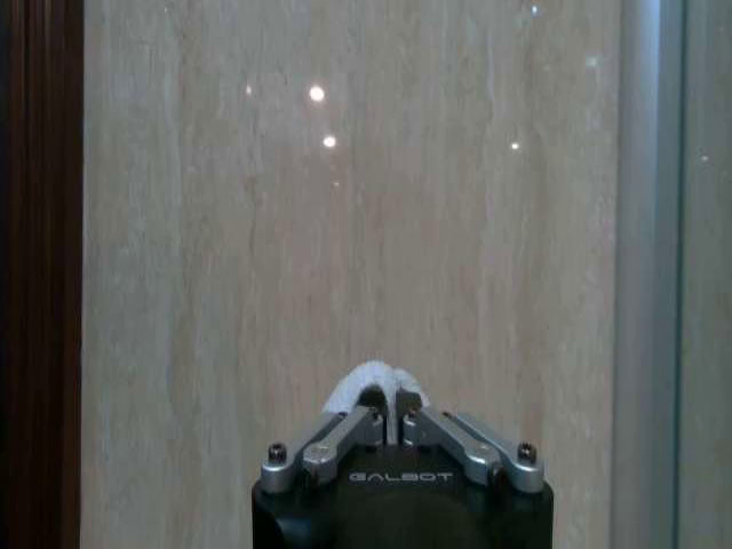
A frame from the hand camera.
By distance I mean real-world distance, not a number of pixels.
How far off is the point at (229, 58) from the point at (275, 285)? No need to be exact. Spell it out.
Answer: fourteen centimetres
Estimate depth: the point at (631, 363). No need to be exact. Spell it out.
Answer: thirty centimetres
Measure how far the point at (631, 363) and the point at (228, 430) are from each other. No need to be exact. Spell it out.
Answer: thirty-three centimetres
